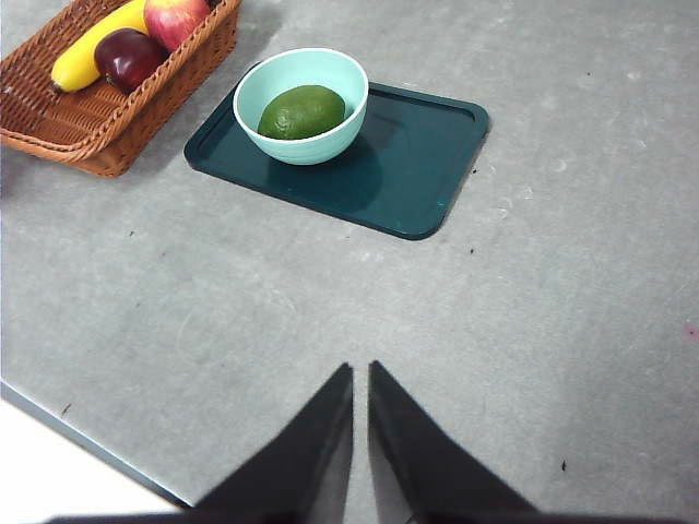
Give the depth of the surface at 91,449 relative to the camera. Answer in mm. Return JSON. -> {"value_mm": 347}
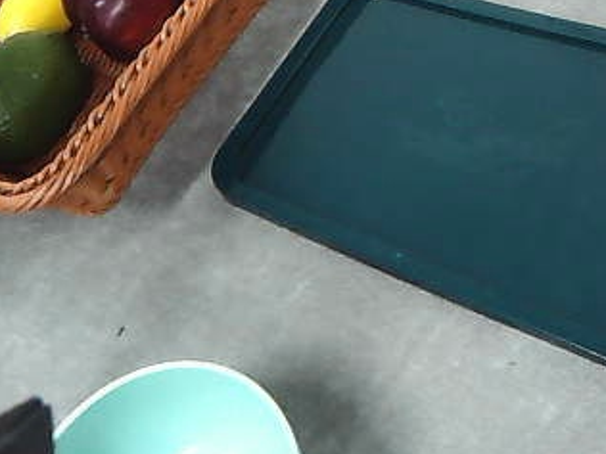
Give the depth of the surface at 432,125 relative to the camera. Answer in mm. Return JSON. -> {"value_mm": 441}
